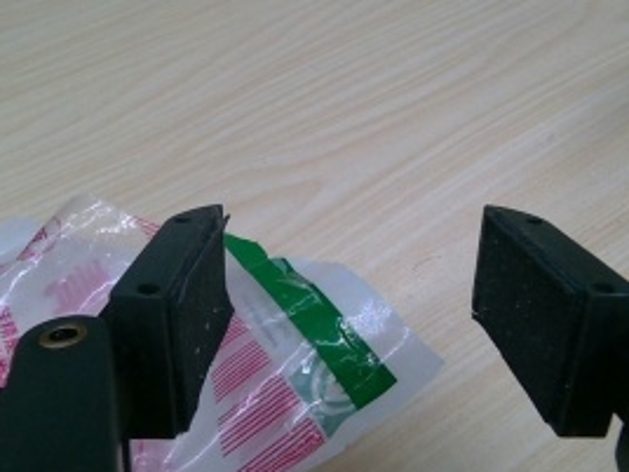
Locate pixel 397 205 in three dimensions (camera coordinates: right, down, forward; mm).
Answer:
(35, -13, 214)

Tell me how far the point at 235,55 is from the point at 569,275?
25.8cm

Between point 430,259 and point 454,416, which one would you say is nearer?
point 454,416

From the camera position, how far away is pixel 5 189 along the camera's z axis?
244 mm

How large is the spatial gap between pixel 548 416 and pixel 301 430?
58mm

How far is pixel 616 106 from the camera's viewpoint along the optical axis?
23.8 centimetres

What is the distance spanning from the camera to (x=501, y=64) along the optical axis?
26.6cm

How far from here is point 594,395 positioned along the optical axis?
7.8 cm

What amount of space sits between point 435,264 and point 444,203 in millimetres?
31

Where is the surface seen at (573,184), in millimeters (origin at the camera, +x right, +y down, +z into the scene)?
(109, -22, 212)

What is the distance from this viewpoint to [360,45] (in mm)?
289

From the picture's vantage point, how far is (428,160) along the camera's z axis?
8.98 inches

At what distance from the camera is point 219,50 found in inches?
11.81

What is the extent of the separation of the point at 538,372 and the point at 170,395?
0.061 meters

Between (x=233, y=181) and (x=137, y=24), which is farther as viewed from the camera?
(x=137, y=24)

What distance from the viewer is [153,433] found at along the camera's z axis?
8.0 cm

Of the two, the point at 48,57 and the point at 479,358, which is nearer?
the point at 479,358

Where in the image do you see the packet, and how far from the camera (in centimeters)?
[292, 360], 12.8 centimeters
